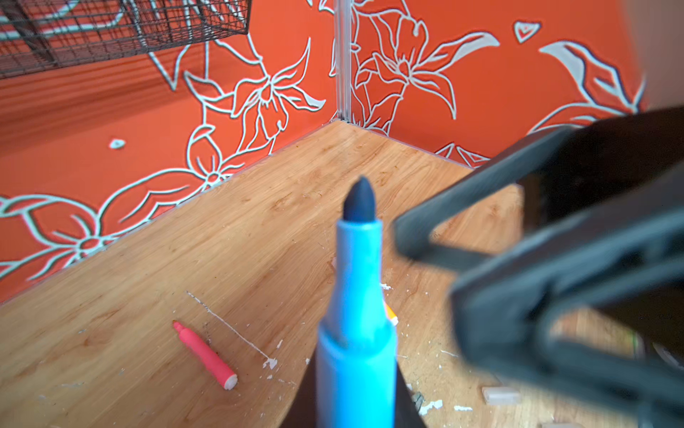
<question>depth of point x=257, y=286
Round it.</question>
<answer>Around 36 centimeters.</answer>
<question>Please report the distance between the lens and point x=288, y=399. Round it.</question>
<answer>Around 27 centimeters.</answer>
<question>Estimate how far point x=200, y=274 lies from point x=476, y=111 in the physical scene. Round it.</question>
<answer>Around 66 centimeters.</answer>
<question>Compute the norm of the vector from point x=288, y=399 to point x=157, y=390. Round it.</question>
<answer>Around 15 centimeters.</answer>
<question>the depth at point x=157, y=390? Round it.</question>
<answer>Around 28 centimeters.</answer>
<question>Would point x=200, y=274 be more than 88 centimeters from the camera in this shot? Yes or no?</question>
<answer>No.</answer>
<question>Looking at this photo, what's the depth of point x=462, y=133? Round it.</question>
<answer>Around 63 centimeters.</answer>
